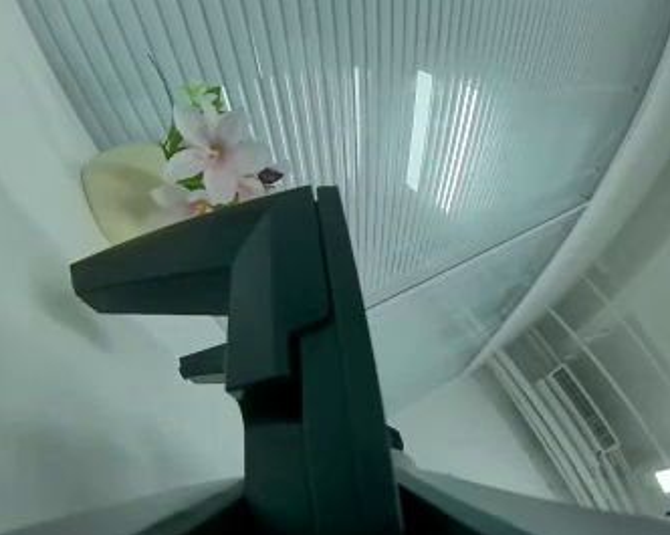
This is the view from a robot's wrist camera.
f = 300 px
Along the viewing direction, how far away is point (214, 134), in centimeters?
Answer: Point (214, 134) sits about 20.0 cm away.
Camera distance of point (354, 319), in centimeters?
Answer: Estimated at 8.5 cm.
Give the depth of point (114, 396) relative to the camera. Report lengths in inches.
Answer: Around 5.7 in.
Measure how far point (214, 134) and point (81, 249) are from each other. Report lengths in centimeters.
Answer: That's roughly 12.8 cm.
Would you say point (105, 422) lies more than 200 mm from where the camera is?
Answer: no
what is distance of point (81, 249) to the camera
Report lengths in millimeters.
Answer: Estimated at 186 mm.
